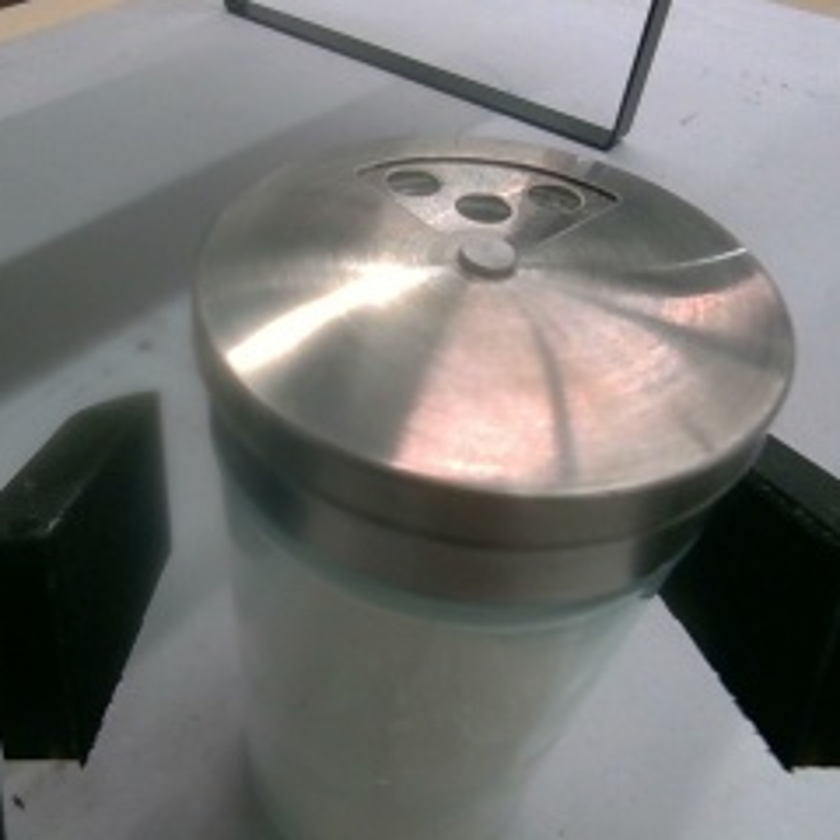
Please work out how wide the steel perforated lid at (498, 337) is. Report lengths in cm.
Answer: 4.1 centimeters
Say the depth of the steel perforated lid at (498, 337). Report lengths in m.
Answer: 0.057 meters
